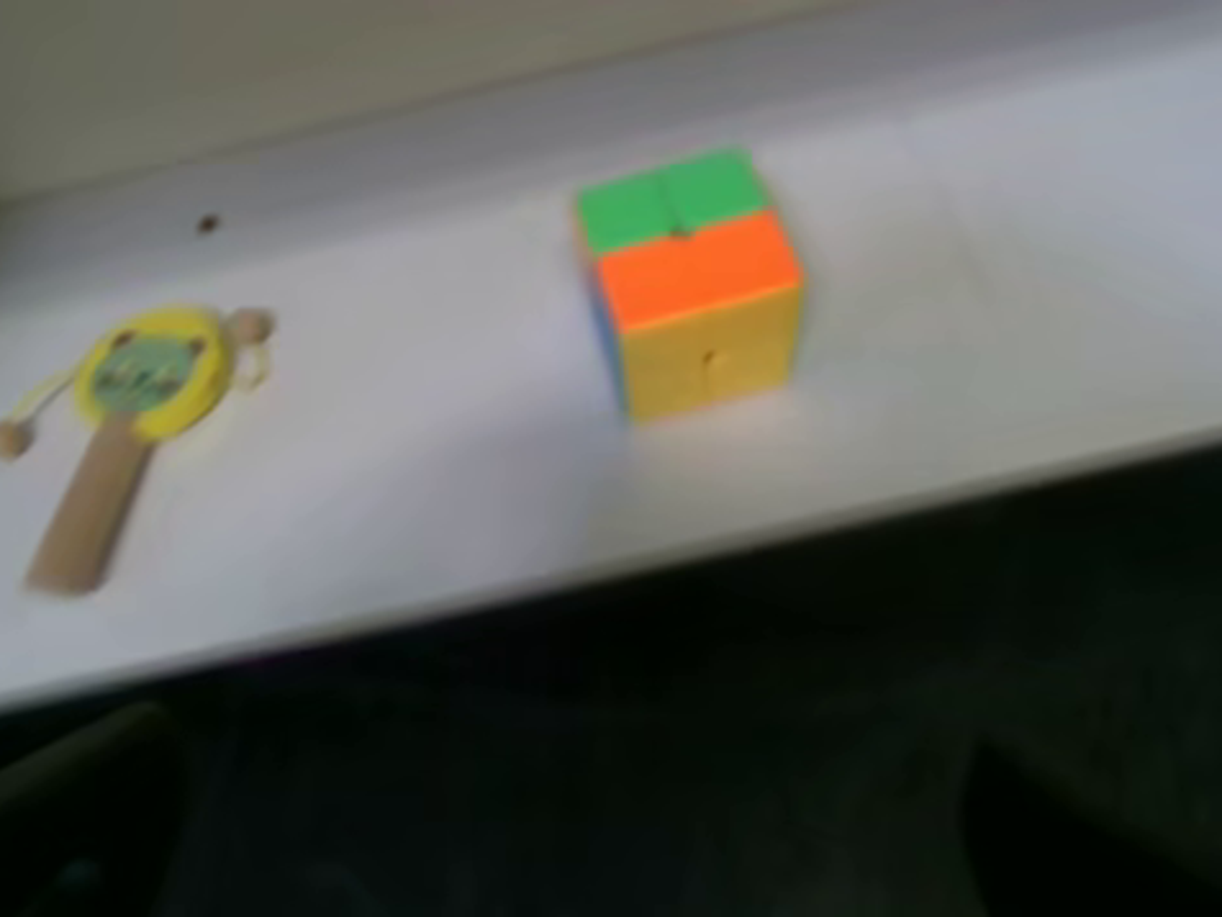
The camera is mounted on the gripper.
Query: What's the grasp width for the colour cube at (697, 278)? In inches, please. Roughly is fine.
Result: 2
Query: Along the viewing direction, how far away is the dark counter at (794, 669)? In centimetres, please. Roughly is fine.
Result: 31
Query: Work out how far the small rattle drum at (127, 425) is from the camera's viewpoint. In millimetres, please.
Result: 268
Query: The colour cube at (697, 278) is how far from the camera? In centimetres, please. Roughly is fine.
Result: 22
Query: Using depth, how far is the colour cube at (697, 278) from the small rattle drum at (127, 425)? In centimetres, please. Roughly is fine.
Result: 19
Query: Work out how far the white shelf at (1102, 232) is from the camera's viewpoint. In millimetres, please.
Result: 275
